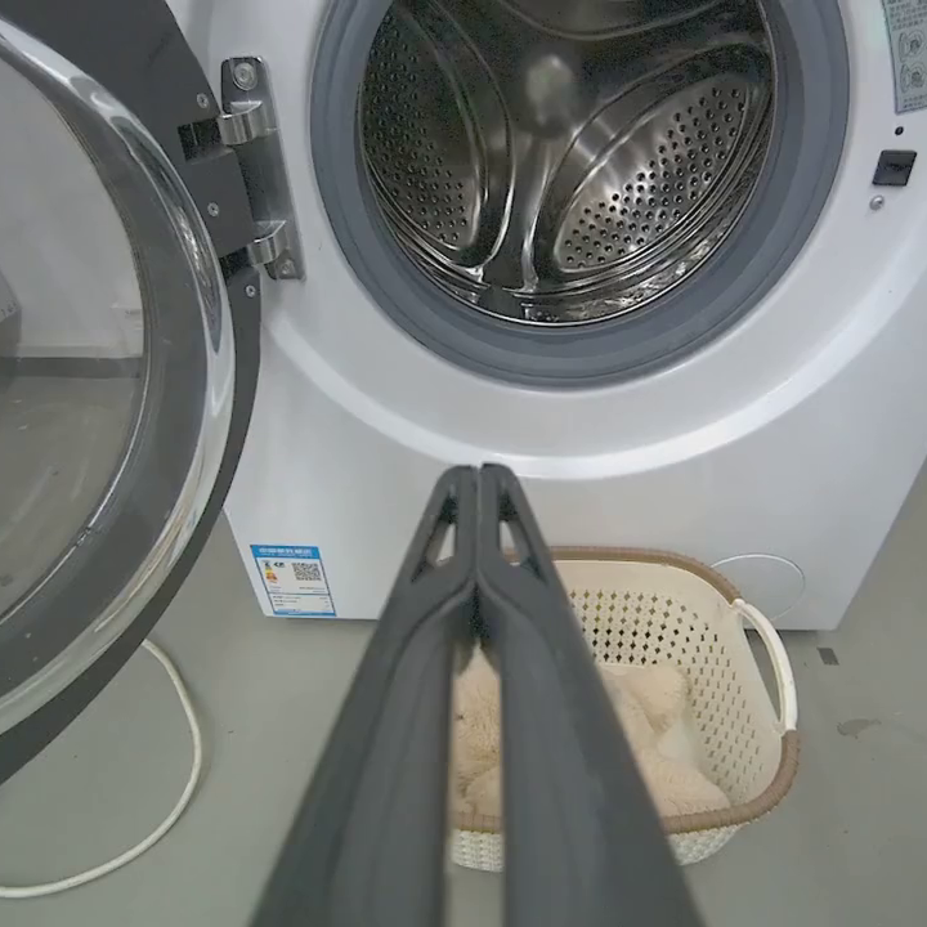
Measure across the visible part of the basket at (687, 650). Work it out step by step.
True size ≈ 23.4 cm
Endpoints: (647, 551), (757, 818)
Apparent size = √((757 − 647)² + (818 − 551)²) = 289 px
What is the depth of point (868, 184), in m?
0.403
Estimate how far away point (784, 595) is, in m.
0.620
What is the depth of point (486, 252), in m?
0.513
